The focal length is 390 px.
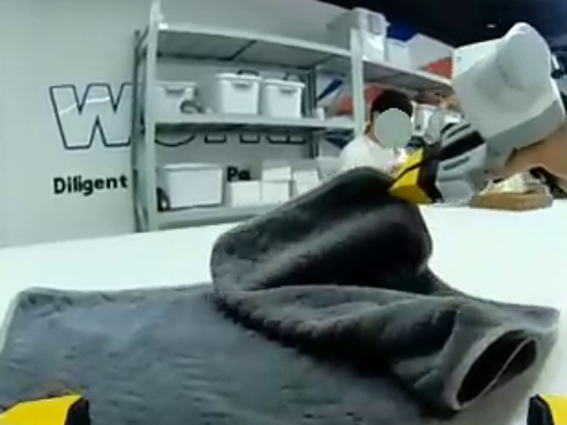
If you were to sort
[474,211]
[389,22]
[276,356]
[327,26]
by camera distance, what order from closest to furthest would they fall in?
1. [276,356]
2. [474,211]
3. [327,26]
4. [389,22]

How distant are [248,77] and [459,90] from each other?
7.304 feet

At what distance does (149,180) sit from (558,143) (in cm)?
208.5

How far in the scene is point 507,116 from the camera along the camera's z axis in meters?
0.22

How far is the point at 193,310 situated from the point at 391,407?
0.22m

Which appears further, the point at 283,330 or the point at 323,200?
the point at 323,200

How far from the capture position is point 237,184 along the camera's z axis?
2680 mm

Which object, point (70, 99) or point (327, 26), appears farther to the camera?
point (327, 26)

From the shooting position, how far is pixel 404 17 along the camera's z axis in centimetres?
378.9

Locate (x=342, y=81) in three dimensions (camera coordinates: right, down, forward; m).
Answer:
(0.542, -1.242, 3.484)

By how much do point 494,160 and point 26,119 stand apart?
9.071 feet

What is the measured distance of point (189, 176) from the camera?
2447 mm

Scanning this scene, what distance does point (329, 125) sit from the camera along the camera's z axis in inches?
108.47

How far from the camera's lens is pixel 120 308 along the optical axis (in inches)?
14.03

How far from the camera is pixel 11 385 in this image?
19.0cm

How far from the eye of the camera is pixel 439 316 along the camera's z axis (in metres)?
0.21

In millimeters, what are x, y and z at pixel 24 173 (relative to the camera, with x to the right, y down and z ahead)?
(-1753, -286, 2191)
